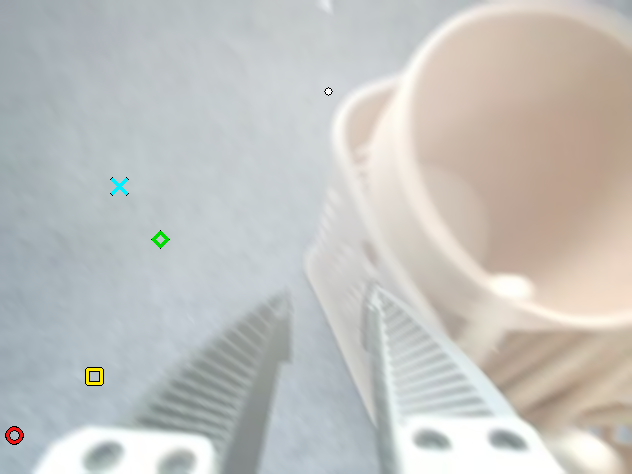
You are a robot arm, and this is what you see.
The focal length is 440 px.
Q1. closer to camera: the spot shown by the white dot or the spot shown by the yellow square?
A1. spot shown by the yellow square

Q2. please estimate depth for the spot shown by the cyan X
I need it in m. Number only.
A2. 0.289

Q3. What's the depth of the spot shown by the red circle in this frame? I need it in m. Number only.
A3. 0.248

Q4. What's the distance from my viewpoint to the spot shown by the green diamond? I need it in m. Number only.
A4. 0.279

